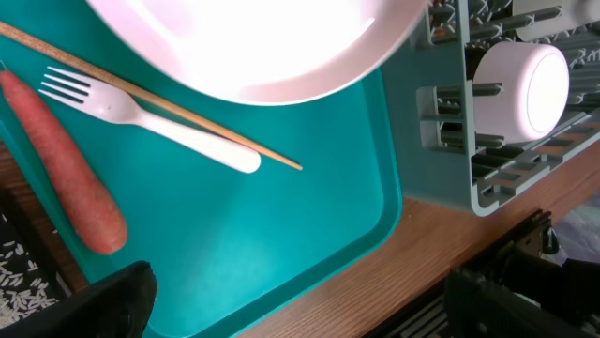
(1) If the hand keeps moving straight where it points, how far until the fingertips are level with the carrot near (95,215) in cm? Reply in plain English.
Solution: For the fingertips to be even with the carrot, the arm must advance 9.9 centimeters.
(2) how far r the fingers from the chopstick
Use cm. Reply in plain English.
Solution: The straight-line distance between the gripper tips and the chopstick is 22.8 centimeters.
(3) whats the distance to the teal tray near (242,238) from the gripper fingers
Use cm. Reply in plain English.
Solution: The teal tray is located 20.0 centimeters from the end effector's fingertips.
